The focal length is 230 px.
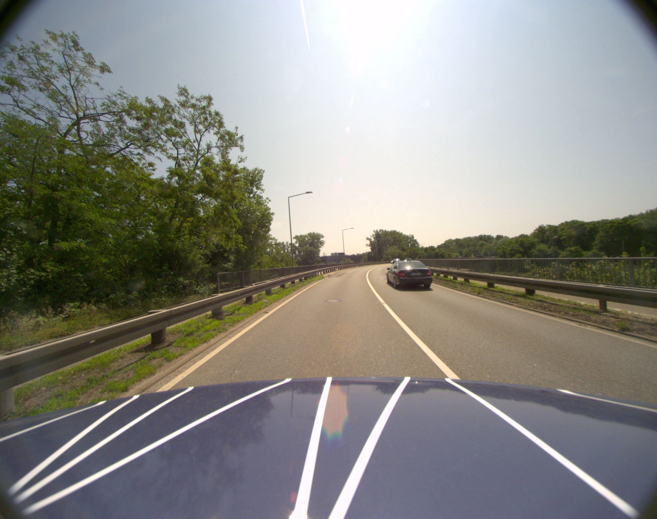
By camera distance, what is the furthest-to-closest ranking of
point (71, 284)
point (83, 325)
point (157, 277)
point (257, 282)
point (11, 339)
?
1. point (257, 282)
2. point (157, 277)
3. point (71, 284)
4. point (83, 325)
5. point (11, 339)

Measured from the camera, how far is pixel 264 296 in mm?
10004

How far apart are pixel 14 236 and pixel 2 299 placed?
1.43m

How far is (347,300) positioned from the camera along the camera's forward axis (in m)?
9.66

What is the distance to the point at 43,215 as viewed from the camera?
21.9 ft

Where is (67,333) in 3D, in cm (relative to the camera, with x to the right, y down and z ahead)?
(-599, 164, 527)

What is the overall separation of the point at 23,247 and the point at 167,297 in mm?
4104

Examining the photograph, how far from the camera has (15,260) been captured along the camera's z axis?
5.16 metres

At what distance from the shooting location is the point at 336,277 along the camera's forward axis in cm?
2250

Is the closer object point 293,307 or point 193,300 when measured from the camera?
point 293,307

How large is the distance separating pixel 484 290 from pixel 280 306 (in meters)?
8.28

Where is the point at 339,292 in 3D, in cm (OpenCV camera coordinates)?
(50, 157, 1187)

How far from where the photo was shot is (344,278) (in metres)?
20.4

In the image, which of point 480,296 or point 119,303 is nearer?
point 119,303

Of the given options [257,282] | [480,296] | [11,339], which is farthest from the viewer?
[257,282]

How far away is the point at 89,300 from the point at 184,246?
15.9 feet

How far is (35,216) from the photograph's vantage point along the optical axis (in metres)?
6.57

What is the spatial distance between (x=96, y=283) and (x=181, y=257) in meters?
2.89

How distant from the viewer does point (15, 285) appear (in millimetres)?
5066

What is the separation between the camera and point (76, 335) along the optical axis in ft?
18.1

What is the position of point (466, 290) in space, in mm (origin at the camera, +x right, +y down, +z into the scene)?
(6024, 1256, 10165)

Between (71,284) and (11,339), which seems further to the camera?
(71,284)

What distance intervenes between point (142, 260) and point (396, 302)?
9.55 meters
